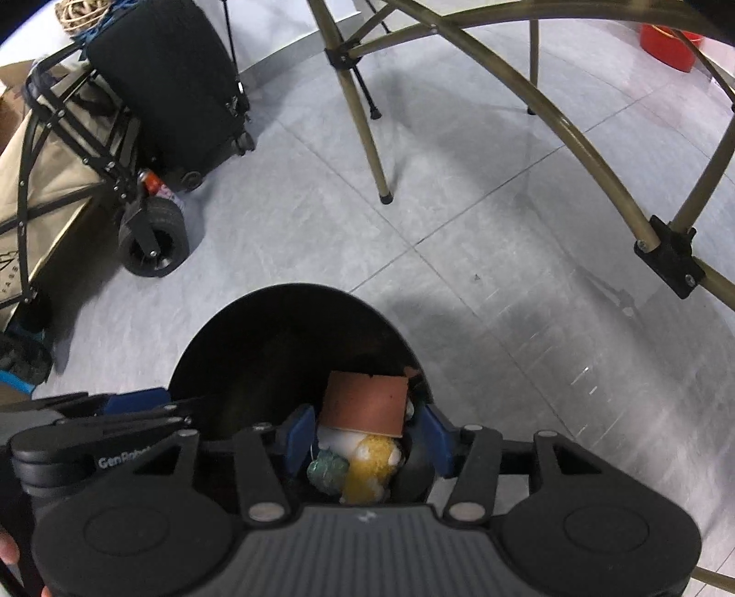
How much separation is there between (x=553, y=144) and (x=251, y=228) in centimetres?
65.4

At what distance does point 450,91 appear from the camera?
2.201ft

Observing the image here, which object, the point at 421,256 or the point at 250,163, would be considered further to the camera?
the point at 250,163

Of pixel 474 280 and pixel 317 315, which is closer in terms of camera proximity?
pixel 317 315

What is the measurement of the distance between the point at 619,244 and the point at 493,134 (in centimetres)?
33.8

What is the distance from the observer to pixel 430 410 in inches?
4.76

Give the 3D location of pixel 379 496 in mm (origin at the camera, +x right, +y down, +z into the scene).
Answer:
(13, 198, 376)

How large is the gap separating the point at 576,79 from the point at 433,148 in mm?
524

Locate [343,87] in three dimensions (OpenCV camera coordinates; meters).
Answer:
(-0.032, -0.317, 0.361)

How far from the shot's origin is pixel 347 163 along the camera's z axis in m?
0.659

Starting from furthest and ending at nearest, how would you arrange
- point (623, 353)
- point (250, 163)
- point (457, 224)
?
1. point (250, 163)
2. point (457, 224)
3. point (623, 353)

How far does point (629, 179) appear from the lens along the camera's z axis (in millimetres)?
476

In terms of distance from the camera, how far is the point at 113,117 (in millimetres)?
483

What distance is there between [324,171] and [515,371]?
543mm

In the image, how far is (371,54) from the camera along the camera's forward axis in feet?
2.748

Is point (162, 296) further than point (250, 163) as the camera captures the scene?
No

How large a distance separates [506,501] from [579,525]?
417 millimetres

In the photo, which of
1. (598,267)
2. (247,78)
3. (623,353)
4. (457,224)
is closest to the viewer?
(623,353)

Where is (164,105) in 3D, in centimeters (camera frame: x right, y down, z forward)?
(-45.9, -50.6, 54.0)

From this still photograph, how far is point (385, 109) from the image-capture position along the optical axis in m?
0.700

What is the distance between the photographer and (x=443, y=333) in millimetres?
487

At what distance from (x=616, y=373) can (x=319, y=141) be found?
75.9 centimetres

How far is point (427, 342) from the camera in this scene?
19.23 inches
